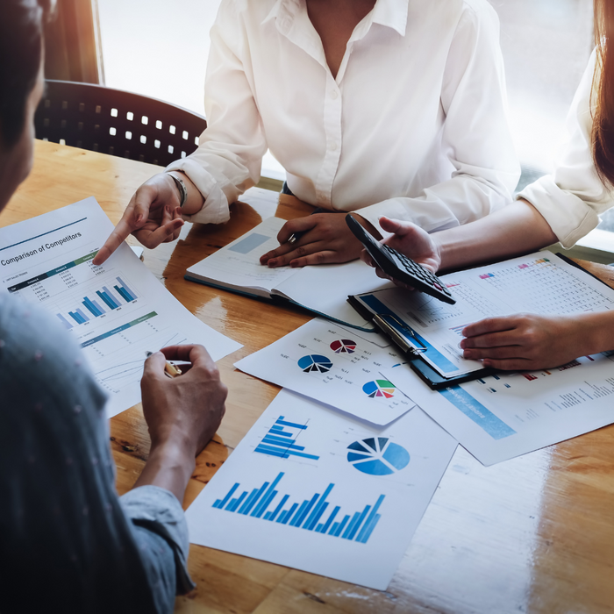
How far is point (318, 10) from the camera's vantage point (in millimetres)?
1179

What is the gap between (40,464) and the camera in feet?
1.14

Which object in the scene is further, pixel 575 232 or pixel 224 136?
pixel 224 136

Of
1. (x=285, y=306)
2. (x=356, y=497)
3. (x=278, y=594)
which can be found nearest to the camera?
(x=278, y=594)

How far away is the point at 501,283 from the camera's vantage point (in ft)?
3.06

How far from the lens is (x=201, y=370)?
2.20 ft

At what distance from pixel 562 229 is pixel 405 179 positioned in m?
0.34

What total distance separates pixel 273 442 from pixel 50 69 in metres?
2.13

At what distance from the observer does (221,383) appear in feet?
2.19

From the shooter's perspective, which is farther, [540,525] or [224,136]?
[224,136]

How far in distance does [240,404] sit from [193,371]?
8 cm

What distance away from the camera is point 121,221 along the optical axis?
92cm

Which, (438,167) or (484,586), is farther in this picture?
(438,167)

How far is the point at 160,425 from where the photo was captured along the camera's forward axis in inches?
24.5

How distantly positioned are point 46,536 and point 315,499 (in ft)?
0.92

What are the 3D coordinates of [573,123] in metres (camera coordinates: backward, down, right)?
(-1.08, -0.35, 0.51)

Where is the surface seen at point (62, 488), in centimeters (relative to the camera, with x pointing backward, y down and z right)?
(-36, 11, -15)

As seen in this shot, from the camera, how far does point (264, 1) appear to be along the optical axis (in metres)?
1.18

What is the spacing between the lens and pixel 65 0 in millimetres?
2148

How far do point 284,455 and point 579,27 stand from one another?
148 cm

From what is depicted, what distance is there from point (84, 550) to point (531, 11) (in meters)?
1.70

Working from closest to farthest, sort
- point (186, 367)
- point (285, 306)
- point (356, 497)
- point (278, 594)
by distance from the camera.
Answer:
point (278, 594) → point (356, 497) → point (186, 367) → point (285, 306)

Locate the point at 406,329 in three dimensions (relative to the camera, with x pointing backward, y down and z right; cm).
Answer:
(-82, 3, 14)
